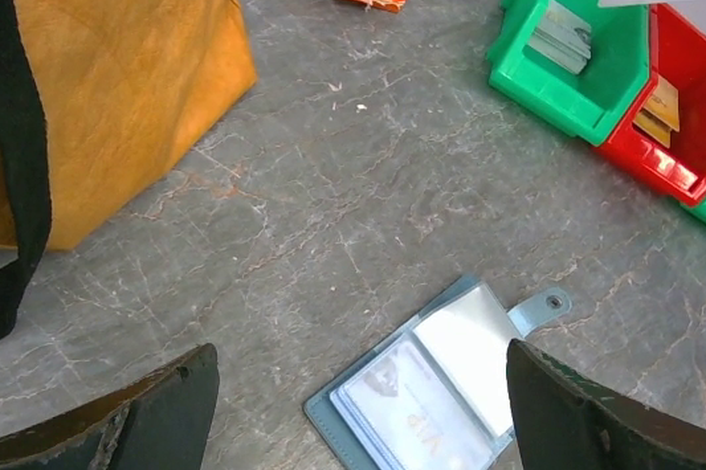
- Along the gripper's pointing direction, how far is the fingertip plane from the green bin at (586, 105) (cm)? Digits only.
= 33.3
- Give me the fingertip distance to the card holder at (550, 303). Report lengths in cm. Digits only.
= 25.7
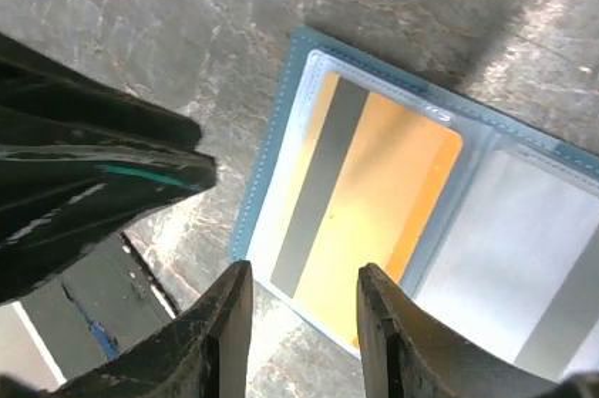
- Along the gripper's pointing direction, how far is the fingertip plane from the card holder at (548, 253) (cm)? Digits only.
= 1.0
